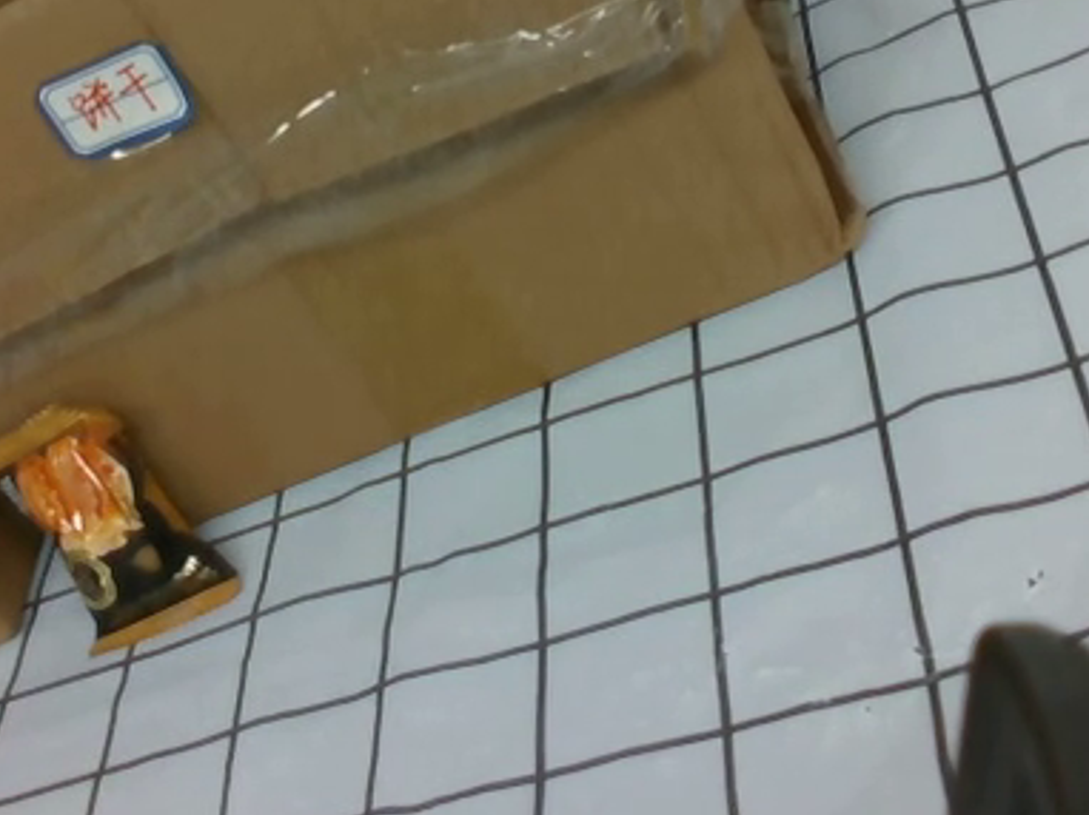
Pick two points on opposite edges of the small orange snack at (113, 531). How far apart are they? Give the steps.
Physical span: about 7.7 cm
Opposite edges: (42, 415), (172, 626)
Span in pixels = sqrt((172 - 42)^2 + (626 - 415)^2) = 248 px
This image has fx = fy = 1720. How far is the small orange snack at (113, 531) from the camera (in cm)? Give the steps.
Distance from the camera = focal length * physical span / span in pixels = 1720 * 7.7 / 248 = 53.4 cm
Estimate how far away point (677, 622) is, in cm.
43.5
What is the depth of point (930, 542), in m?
0.414
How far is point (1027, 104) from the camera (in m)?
0.510
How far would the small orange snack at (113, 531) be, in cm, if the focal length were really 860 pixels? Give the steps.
Distance from the camera = focal length * physical span / span in pixels = 860 * 7.7 / 248 = 26.7 cm
